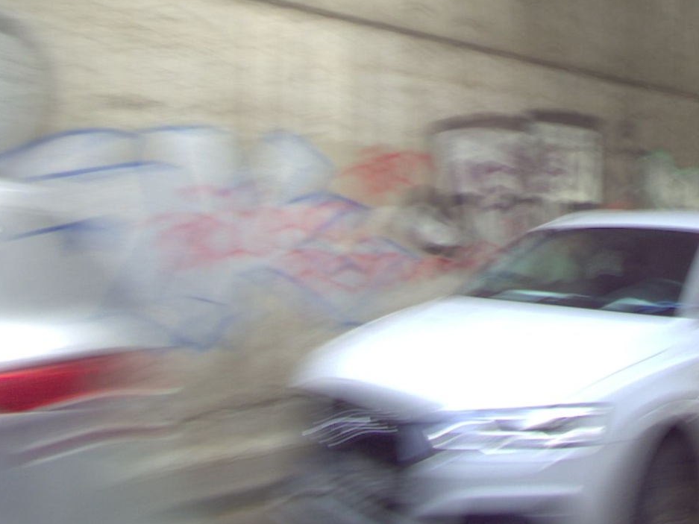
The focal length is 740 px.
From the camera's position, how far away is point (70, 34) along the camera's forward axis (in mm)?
4027

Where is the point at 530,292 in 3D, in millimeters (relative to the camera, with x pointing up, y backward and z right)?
(-152, -3733, 929)

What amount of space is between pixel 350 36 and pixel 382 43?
25 centimetres

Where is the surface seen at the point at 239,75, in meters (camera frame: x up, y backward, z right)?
(1.07, -4.51, -0.64)

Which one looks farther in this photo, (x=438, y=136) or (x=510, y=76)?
(x=510, y=76)

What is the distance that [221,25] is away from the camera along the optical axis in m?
4.47

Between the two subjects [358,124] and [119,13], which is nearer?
[119,13]

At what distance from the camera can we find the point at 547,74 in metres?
5.95

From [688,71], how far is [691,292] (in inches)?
184

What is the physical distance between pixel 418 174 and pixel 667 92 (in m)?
3.28

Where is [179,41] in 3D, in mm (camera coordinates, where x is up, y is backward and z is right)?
(1208, -4328, -945)

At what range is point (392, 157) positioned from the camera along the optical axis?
515 cm

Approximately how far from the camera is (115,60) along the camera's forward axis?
4.16 m

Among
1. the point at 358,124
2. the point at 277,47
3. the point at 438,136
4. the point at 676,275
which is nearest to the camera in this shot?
the point at 676,275

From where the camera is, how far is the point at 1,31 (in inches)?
152

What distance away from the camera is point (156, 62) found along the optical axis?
425 cm

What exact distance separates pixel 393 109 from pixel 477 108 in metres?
0.81

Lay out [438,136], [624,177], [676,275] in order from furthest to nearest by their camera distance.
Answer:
1. [624,177]
2. [438,136]
3. [676,275]

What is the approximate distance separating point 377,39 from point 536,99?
1.60 meters

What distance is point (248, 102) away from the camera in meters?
4.56

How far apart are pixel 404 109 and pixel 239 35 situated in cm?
126

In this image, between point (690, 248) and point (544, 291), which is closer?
point (690, 248)

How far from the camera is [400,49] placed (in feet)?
16.8
